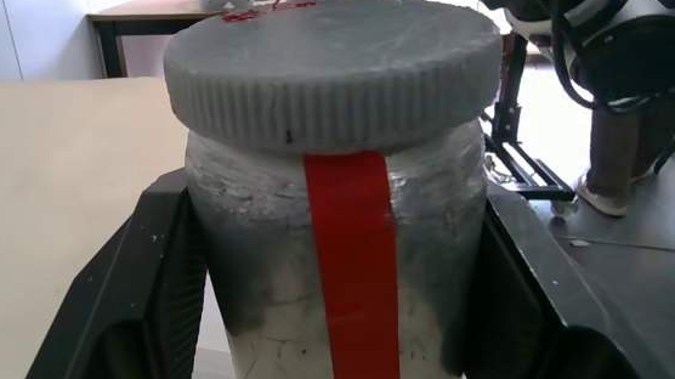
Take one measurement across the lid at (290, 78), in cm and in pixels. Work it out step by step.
Physical span: about 4.5 cm
Opposite edges: (166, 86), (498, 67)
Span in pixels = sqrt((498 - 166)^2 + (86 - 67)^2) = 333 px
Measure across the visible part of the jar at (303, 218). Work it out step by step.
Physical span: about 4.2 cm
Opposite edges: (197, 218), (481, 218)
Span in pixels = 481 - 197 = 284 px
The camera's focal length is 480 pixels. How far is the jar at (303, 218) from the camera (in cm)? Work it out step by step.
Depth = focal length * physical span / span in pixels = 480 * 4.2 / 284 = 7.1 cm
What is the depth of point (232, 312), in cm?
7.9
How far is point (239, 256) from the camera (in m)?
0.069
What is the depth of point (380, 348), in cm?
6.8
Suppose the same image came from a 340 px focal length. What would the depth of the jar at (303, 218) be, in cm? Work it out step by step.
Depth = focal length * physical span / span in pixels = 340 * 4.2 / 284 = 5.0 cm
